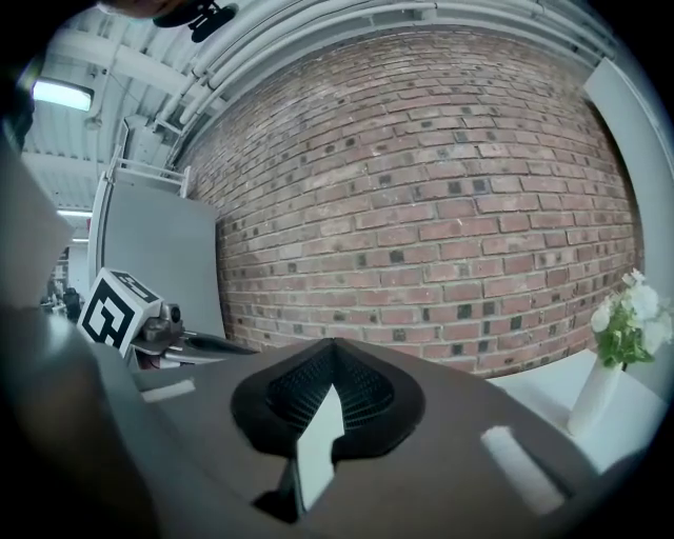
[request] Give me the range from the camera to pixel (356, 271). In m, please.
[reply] Approximately 0.484 meters.
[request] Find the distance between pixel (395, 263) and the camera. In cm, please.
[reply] Approximately 44.0 centimeters.
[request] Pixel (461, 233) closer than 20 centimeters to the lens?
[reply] No.
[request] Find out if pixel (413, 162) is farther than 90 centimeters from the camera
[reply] No.
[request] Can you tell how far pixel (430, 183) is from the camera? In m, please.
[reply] Approximately 0.394 meters.
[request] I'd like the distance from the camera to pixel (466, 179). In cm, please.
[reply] Approximately 35.3 centimeters.
